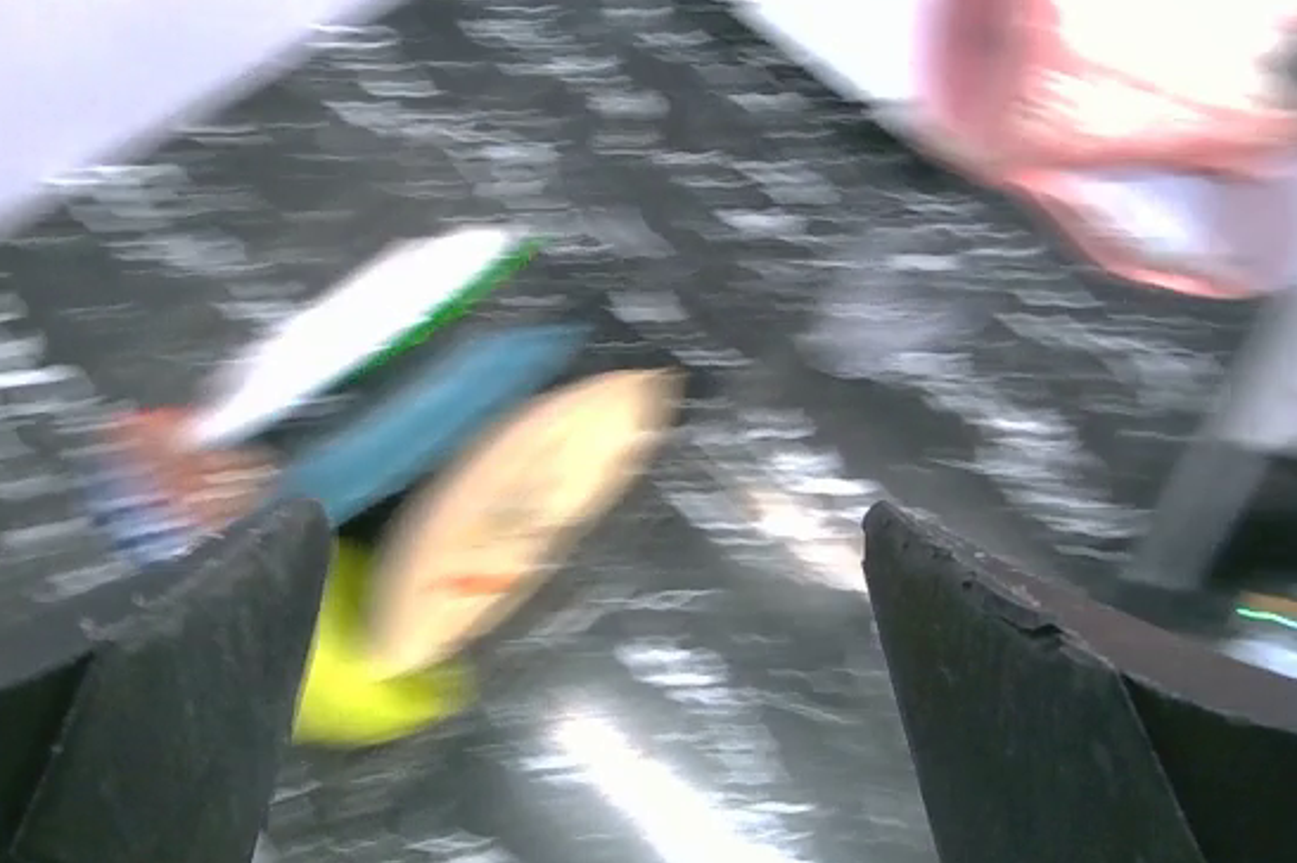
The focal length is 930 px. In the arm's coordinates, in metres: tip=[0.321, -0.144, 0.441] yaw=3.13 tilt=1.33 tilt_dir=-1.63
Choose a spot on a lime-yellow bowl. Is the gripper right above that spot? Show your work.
Lime-yellow bowl: at (354, 705)
Going straight down, the gripper lands at: (459, 755)
Offset right in the image ≈ -0.056 m
Offset up in the image ≈ 0.011 m
Image right, in the arm's axes = (cos(yaw), sin(yaw)) = (cos(3.13), sin(3.13)) = (-1.000, 0.012)
Image up, in the arm's axes = (-sin(yaw), cos(yaw)) = (-0.012, -1.000)
Move = offset right × image right + offset up × image up = -0.056 × (-1.000, 0.012) + 0.011 × (-0.012, -1.000) = (0.056, -0.012) m
New position = tip + move = (0.321, -0.144) + (0.056, -0.012) = (0.377, -0.156) m
Distance to move = √(0.056² + (-0.012)²) = 0.057 m
Lined up (within 0.02 m)? 0.057 ≥ 0.02, so no
